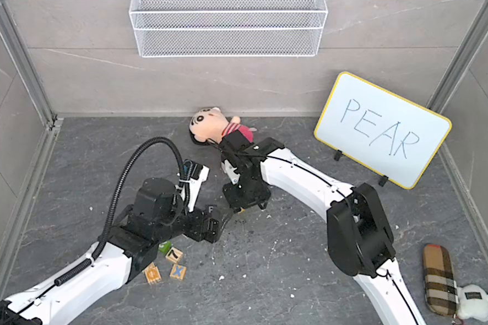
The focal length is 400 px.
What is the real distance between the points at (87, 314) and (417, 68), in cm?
106.5
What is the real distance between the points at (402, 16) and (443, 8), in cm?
9.9
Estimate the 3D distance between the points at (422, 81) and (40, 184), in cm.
112.6
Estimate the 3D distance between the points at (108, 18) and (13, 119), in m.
0.375
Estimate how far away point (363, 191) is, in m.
0.642
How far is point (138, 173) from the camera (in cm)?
109.4
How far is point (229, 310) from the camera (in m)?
0.869
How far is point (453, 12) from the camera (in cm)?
100.8
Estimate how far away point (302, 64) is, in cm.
112.5
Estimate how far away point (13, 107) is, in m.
1.046
